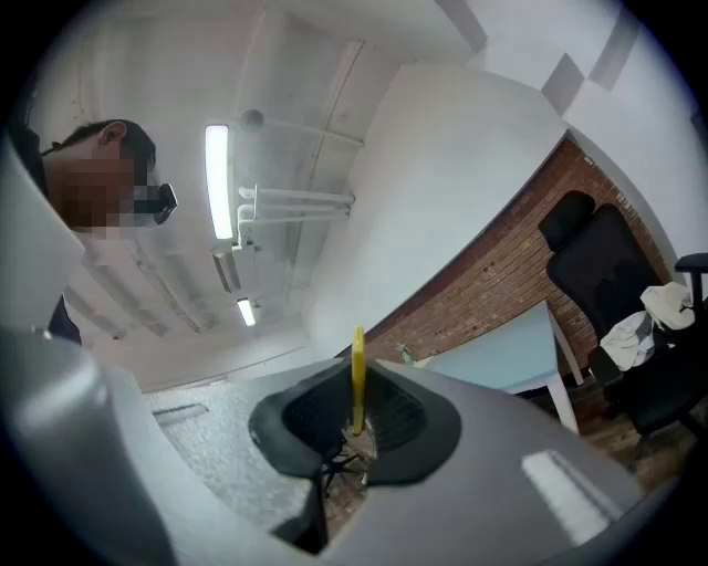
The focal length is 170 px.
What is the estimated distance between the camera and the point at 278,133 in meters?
1.28

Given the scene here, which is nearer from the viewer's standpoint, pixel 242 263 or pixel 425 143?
pixel 425 143

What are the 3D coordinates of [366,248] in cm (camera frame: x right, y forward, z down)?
(7.8, 194.1, -36.8)

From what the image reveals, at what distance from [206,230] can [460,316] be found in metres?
3.02

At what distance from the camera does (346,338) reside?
8.959 ft

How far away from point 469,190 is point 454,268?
631mm

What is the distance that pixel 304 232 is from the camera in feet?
7.89

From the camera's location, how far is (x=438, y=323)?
1.52 m

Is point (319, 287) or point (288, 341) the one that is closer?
point (319, 287)

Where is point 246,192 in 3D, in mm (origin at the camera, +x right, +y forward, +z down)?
(-1070, 1300, -815)

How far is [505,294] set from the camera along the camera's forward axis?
40.43 inches

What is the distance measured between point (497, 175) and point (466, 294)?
3.062 feet

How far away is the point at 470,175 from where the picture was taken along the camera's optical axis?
94.3cm

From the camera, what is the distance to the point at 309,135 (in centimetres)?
142.3

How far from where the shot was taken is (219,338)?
3.35 metres

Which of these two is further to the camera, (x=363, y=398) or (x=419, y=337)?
(x=419, y=337)

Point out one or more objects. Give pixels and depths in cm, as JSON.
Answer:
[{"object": "thin yellow utility knife", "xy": [357, 377], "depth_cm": 9.7}]

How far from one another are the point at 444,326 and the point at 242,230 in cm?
226.9
